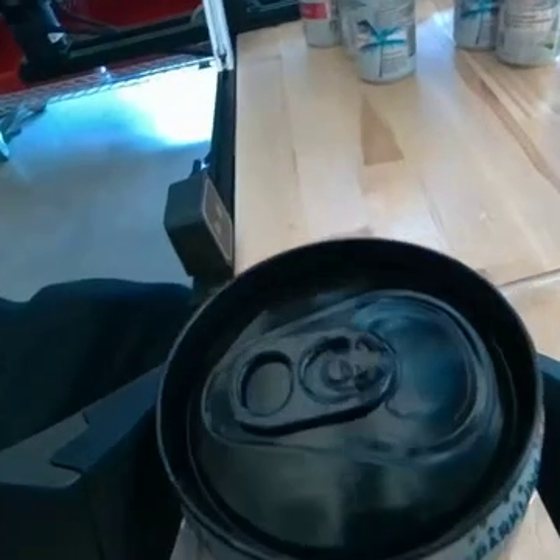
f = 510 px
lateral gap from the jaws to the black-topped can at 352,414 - 0.2 in left.
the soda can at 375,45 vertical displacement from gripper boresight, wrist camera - 3.7 in up.
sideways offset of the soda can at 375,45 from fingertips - 1.7 in right.
